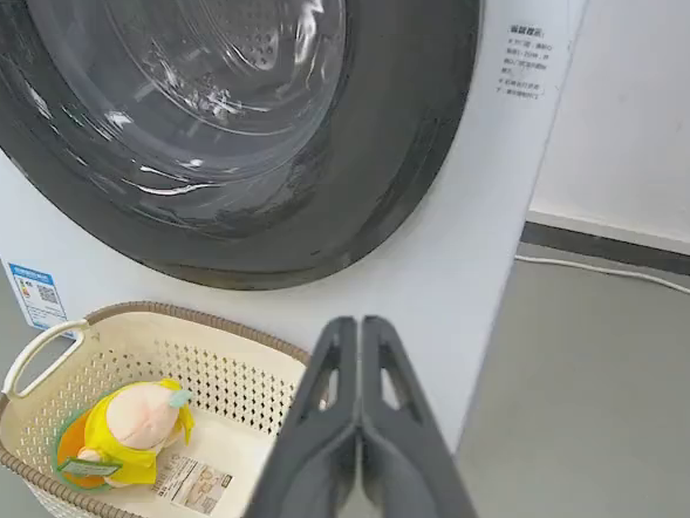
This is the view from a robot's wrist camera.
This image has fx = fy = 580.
### closer to camera: the spot at pixel (8,427) or the spot at pixel (516,509)?
spot at pixel (8,427)

### Tell me the distance from the viewpoint to the spot at pixel (491,137). (in cm) Digits only.
43.8

### Check which of the spot at pixel (658,265) and the spot at pixel (236,232) is farther from the camera.
spot at pixel (658,265)

### What's the range from the camera to the spot at pixel (322,120)? (in cm) Digits only.
45.9

